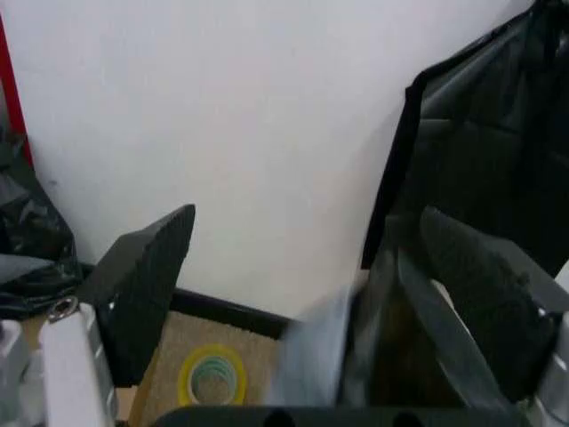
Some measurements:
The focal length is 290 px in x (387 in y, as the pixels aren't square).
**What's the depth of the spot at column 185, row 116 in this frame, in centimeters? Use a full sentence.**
From the lens, the spot at column 185, row 116 is about 47.8 centimeters away.

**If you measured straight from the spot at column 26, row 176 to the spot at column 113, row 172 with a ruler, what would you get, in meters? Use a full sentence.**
Measured point to point, the spot at column 26, row 176 and the spot at column 113, row 172 are 0.133 meters apart.

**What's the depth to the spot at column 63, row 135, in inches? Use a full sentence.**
The range from the camera to the spot at column 63, row 135 is 19.9 inches.

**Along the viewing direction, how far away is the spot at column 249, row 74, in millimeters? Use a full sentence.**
From the viewpoint of this photo, the spot at column 249, row 74 is 445 millimeters away.

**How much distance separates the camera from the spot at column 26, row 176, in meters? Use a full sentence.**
The range from the camera to the spot at column 26, row 176 is 0.488 meters.

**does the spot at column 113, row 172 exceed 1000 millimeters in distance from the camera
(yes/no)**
no

